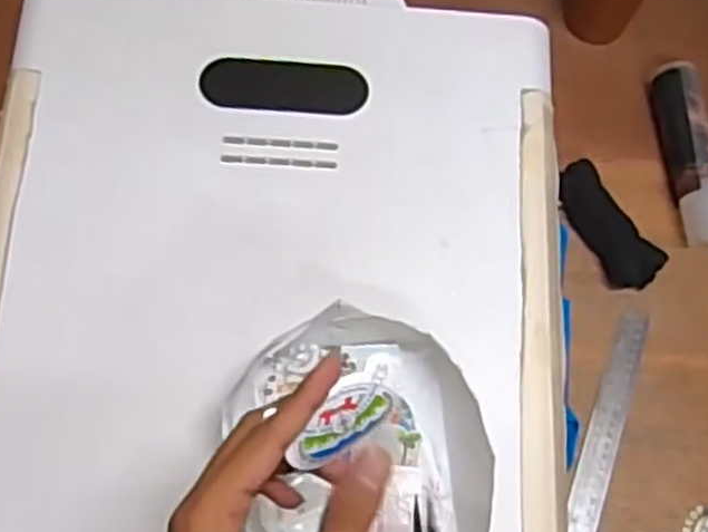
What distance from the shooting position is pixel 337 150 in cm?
63.5

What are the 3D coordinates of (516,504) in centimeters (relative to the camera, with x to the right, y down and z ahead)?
(10.5, 15.3, 54.7)

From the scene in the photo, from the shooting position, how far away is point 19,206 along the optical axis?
60.7 centimetres

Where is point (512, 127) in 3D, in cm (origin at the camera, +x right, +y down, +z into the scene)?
(11.7, -10.2, 64.8)

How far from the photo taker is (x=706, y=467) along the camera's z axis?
0.73 m

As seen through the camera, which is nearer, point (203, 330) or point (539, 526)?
point (539, 526)

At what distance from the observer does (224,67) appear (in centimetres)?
66.1

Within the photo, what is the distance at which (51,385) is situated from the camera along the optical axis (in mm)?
573

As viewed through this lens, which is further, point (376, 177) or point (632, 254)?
point (632, 254)

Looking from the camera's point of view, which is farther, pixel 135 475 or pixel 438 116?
pixel 438 116

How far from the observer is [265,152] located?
0.64 meters

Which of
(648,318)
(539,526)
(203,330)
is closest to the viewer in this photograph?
(539,526)

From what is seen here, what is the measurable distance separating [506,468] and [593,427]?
21.0 centimetres

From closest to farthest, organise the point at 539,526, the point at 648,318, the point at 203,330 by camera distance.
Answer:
the point at 539,526 < the point at 203,330 < the point at 648,318

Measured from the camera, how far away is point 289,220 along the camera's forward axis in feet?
2.03

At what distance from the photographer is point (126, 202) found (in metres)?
0.62

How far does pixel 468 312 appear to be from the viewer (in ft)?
1.96

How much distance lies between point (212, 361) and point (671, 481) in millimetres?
408

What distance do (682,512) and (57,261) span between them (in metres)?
0.54

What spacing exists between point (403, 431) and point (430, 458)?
0.03 metres

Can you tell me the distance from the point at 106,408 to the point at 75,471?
0.145 feet

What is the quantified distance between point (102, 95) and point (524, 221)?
31.8 centimetres

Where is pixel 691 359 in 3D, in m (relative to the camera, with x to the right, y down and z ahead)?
(0.301, 0.083, 0.762)
